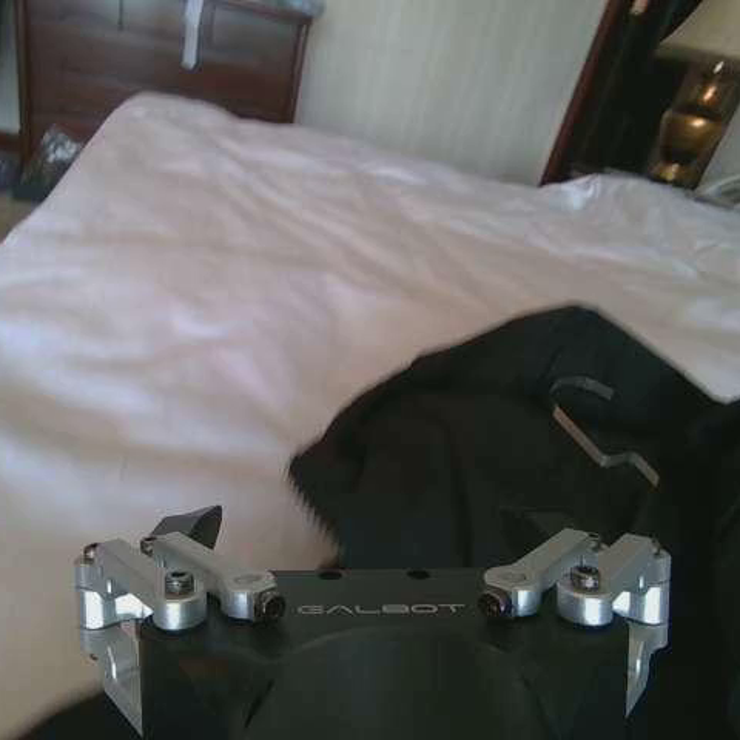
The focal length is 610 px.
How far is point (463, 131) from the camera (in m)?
3.41
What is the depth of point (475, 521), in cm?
27.0
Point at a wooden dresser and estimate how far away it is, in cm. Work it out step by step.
Position in the image: (88, 53)
Endpoints: (19, 77), (301, 65)
Size in the image = √((301 - 19)² + (77 - 65)²) = 282 px
Actual size ≈ 118.6 cm
Distance = focal length × actual size / size in the image = 610 × 118.6 / 282 = 256.5 cm
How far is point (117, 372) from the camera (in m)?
0.40
